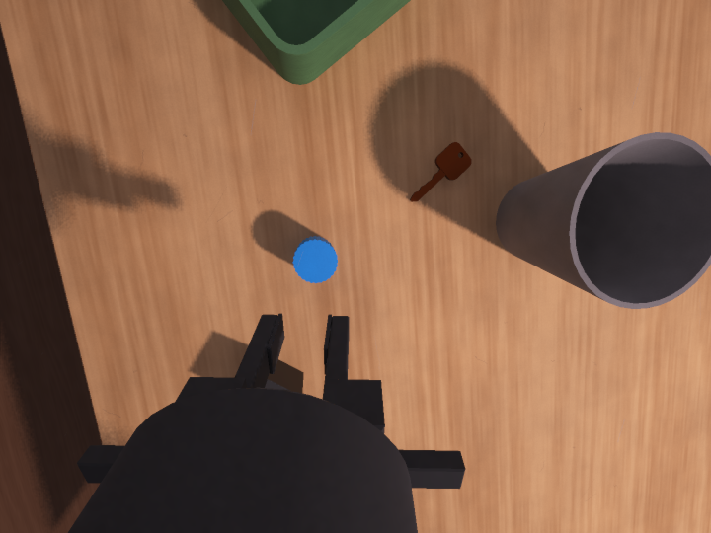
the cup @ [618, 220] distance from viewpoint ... 0.227 meters.
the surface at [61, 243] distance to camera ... 0.227 meters.
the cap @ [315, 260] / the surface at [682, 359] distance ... 0.334 meters.
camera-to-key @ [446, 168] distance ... 0.245 meters.
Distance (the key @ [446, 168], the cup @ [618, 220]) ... 0.118 meters.
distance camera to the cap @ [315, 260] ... 0.217 meters.
